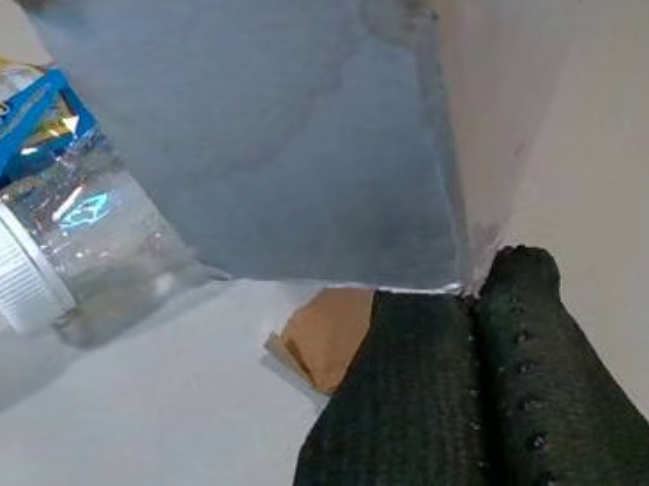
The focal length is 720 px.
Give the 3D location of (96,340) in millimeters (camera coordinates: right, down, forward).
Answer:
(-57, 25, 191)

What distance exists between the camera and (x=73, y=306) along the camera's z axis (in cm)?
18.5

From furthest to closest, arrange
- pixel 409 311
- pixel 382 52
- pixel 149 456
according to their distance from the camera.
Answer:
pixel 149 456
pixel 409 311
pixel 382 52

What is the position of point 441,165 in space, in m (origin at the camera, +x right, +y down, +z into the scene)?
(0.011, -0.007, 0.065)

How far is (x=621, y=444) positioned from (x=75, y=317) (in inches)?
6.55

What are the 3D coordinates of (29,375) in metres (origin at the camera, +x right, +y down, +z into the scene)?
(-0.072, 0.033, 0.188)

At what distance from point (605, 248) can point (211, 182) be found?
0.125 meters

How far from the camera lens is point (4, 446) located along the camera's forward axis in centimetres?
17.2

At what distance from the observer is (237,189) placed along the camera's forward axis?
7.1 centimetres

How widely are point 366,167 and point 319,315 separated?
107 millimetres

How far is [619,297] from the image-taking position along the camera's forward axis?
155mm

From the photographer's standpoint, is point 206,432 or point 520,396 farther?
point 206,432

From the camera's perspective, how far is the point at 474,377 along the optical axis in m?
0.070

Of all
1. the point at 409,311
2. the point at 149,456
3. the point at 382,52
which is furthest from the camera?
the point at 149,456

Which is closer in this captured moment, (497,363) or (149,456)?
(497,363)

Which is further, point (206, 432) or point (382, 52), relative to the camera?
point (206, 432)

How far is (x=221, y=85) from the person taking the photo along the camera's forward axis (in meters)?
0.062

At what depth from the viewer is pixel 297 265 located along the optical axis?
0.252 ft

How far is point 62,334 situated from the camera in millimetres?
196

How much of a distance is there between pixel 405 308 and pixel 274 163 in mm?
23

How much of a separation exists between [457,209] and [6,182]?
20.6 cm

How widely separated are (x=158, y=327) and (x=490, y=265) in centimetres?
12.3

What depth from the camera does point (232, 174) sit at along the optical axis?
0.069 meters
